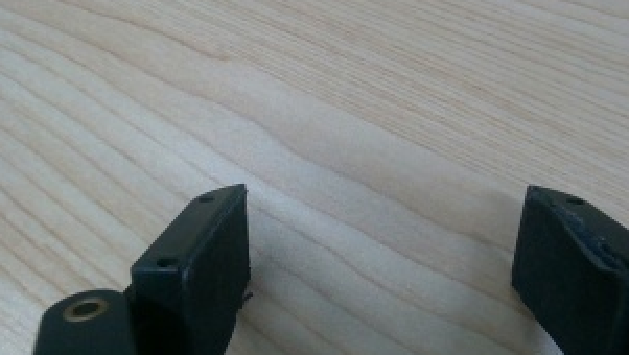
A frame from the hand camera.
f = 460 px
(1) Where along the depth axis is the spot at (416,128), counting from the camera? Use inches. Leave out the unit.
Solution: 5.0
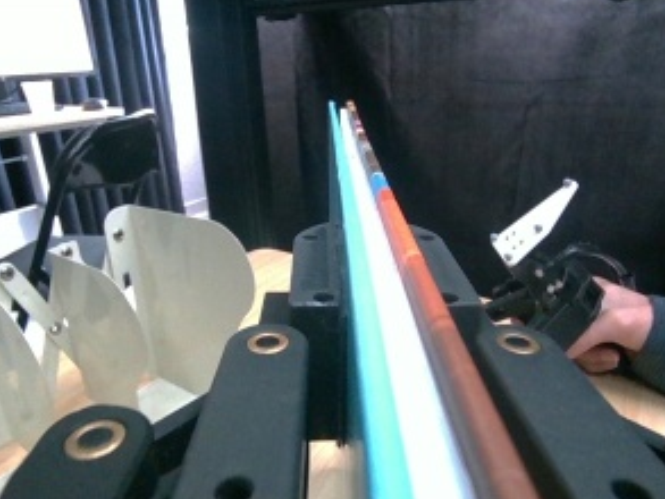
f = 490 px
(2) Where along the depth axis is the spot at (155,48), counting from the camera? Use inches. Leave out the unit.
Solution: 90.9
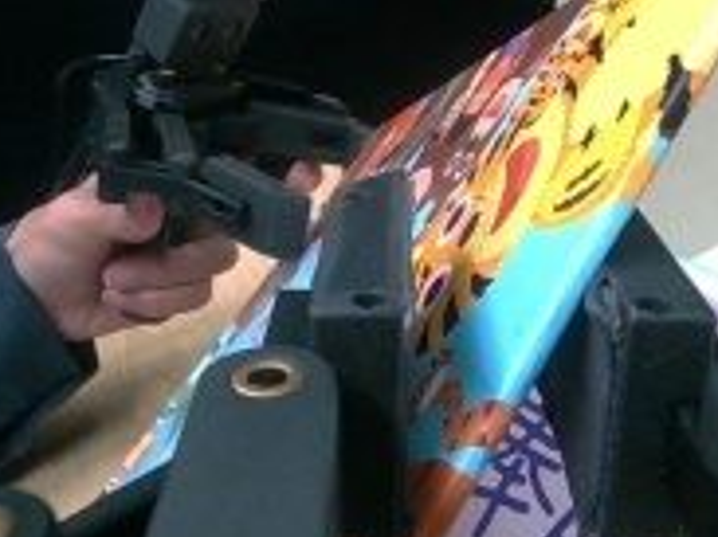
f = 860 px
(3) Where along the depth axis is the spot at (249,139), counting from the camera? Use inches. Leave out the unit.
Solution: 13.7
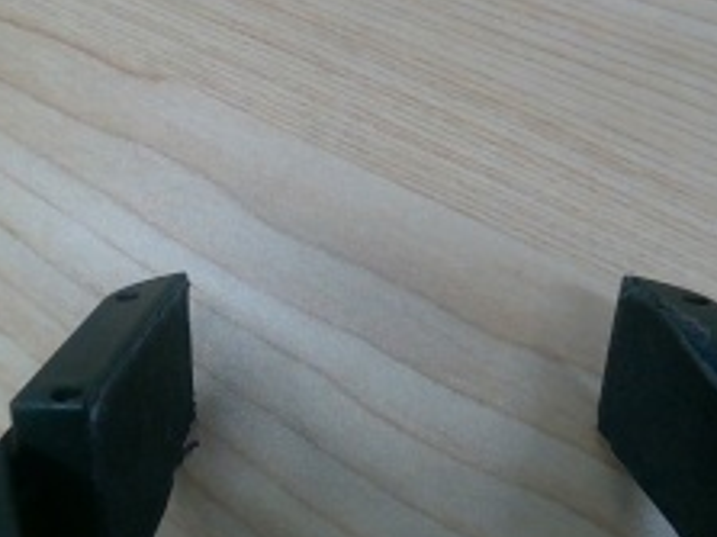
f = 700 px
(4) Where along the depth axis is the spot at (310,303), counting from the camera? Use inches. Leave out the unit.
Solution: 4.6
